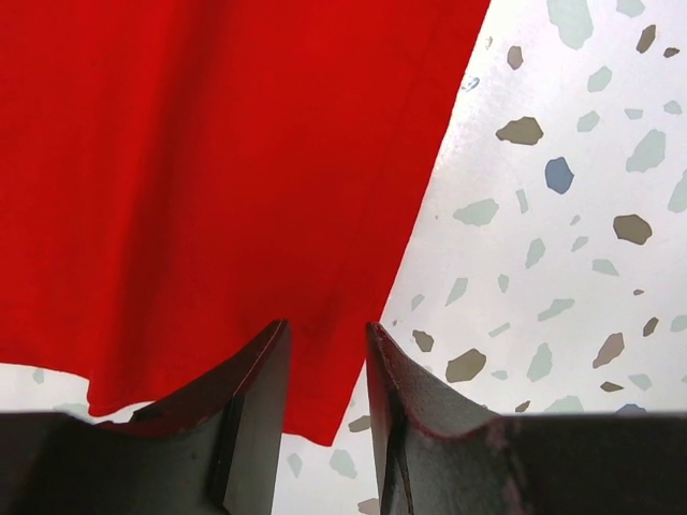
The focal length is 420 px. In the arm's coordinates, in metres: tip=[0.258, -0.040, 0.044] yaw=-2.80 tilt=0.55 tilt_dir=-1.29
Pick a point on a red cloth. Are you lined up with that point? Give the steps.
Red cloth: pixel (218, 161)
Where the gripper would land: (327, 292)
Offset right in the image ≈ -0.042 m
Offset up in the image ≈ 0.056 m
Image right, in the arm's axes = (cos(yaw), sin(yaw)) = (cos(-2.80), sin(-2.80)) = (-0.942, -0.335)
Image up, in the arm's axes = (-sin(yaw), cos(yaw)) = (0.335, -0.942)
Move = offset right * image right + offset up * image up = -0.042 * (-0.942, -0.335) + 0.056 * (0.335, -0.942) = (0.058, -0.039) m
New position = tip + move = (0.258, -0.040) + (0.058, -0.039) = (0.316, -0.079) m
Distance to move = sqrt(0.058^2 + (-0.039)^2) = 0.070 m
Lined up (within 0.02 m)? 0.070 >= 0.02, so no
